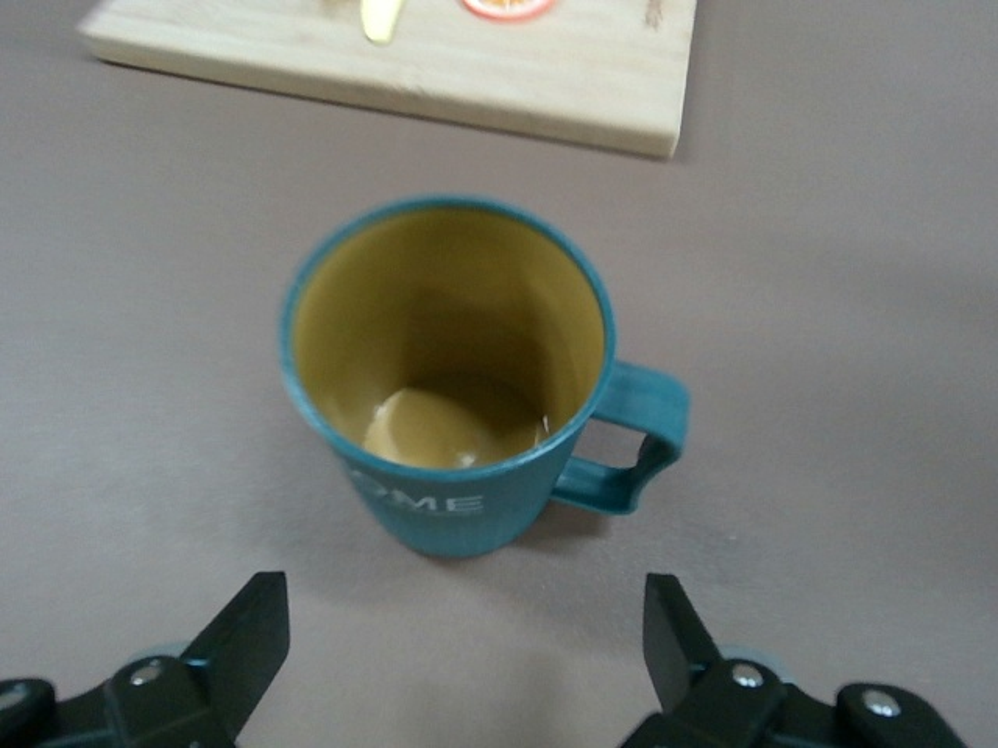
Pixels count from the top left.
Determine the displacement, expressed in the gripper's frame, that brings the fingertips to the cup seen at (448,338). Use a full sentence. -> It's 0.4 inches to the left, 2.8 inches up and 2.3 inches forward in the gripper's frame.
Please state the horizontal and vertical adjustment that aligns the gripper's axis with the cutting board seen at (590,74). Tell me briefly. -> Shift 2.2 inches to the right and 8.3 inches up.
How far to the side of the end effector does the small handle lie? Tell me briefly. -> Around 1.9 inches to the right.
